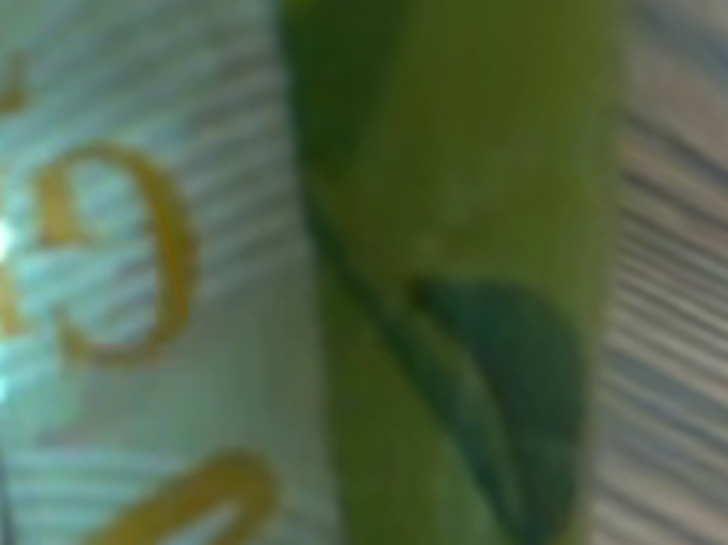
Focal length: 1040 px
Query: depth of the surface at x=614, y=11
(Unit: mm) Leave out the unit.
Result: 115
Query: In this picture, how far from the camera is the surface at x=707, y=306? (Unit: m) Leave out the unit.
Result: 0.124
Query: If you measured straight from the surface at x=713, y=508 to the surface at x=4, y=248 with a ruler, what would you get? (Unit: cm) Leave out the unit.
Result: 10.1
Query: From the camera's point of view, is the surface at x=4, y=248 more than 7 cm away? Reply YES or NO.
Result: NO.
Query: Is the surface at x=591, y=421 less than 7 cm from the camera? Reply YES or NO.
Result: NO.
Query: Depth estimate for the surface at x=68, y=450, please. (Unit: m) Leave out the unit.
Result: 0.056
